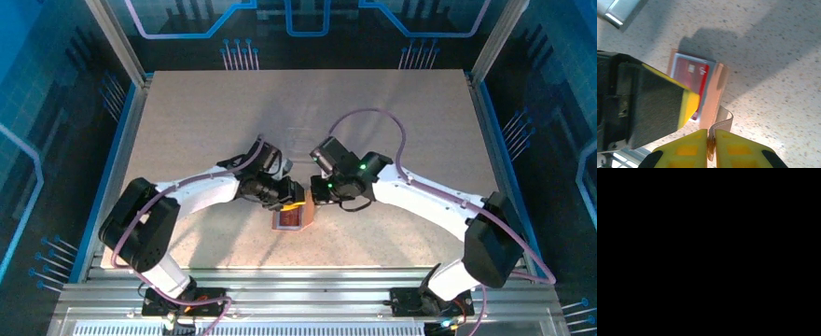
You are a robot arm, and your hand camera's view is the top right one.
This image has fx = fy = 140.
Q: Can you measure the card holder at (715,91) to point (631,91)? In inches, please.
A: ~5.0 in
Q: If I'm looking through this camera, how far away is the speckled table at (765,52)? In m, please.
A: ~0.181 m
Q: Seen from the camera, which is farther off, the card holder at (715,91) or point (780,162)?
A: the card holder at (715,91)
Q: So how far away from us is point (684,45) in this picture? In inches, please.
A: ~8.6 in
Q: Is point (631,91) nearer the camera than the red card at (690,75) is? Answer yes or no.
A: yes
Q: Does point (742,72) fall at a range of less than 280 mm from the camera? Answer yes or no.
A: yes
